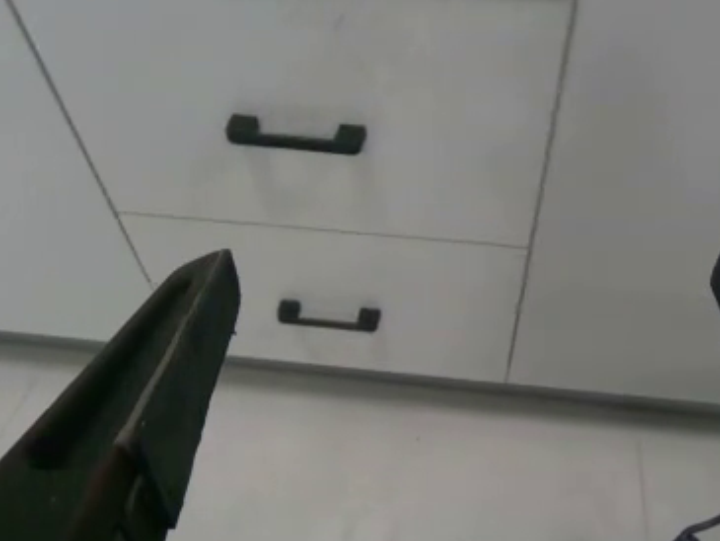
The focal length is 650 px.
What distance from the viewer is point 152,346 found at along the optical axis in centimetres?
10.0

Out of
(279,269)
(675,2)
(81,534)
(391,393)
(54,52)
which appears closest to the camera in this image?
(81,534)

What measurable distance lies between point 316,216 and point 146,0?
193mm

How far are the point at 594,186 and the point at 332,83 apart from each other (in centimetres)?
20.2

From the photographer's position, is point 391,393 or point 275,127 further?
point 391,393

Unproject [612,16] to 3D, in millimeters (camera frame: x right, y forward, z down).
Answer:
(148, 369, -150)

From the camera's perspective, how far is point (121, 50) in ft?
1.469

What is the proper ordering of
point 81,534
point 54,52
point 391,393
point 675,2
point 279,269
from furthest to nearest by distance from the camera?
point 391,393, point 279,269, point 54,52, point 675,2, point 81,534

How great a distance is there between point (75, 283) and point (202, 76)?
304 millimetres

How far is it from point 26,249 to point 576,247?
500 mm

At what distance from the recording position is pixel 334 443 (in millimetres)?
742

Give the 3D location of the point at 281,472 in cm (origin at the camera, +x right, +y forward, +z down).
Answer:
(-9.0, 72.0, 22.7)

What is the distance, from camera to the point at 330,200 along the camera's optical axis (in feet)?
1.689

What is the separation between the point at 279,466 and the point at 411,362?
0.200 meters

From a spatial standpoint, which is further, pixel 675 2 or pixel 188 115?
pixel 188 115

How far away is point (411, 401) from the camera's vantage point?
77.3 centimetres

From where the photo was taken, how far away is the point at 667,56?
0.379 meters

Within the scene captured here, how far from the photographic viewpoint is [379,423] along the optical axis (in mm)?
754

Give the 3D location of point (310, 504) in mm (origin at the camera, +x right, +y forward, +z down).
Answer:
(-55, 694, 254)

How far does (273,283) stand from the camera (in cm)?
60.5

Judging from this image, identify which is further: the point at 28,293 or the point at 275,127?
the point at 28,293

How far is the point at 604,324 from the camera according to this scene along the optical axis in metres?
0.577

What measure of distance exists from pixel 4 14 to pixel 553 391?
0.629 meters
